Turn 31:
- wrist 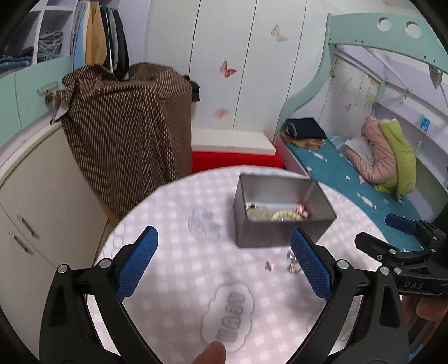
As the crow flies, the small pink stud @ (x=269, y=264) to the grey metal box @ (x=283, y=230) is 0.057 meters.
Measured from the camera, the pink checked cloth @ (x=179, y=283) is 0.184 meters away.
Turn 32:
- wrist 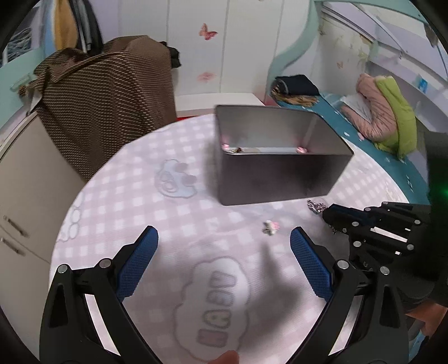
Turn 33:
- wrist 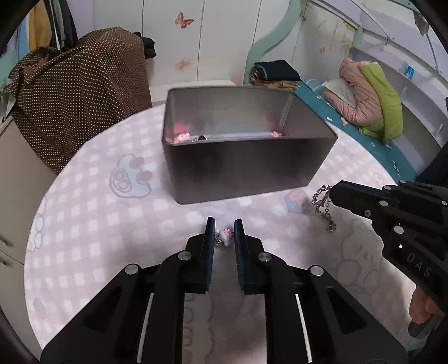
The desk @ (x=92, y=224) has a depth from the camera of 0.122 meters.
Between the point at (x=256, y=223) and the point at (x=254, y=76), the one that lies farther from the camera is the point at (x=254, y=76).
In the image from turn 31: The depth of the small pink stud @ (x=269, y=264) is 0.217 meters.
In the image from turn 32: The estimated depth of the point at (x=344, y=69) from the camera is 1.085 meters.
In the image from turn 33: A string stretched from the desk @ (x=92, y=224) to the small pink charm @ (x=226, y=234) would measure 0.125 meters.
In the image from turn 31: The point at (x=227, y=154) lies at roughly 1.136 meters from the camera.
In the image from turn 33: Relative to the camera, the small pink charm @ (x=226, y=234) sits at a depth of 0.129 meters.
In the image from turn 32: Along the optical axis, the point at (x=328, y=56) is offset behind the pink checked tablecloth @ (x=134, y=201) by 0.830 meters.
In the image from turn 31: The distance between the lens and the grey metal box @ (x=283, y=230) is 0.211 meters.
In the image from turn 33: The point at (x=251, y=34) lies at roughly 0.905 meters from the camera.
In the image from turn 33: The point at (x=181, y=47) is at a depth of 0.893 meters.
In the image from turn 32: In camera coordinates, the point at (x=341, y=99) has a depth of 1.027 meters.
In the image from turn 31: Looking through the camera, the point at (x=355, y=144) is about 1.106 meters away.
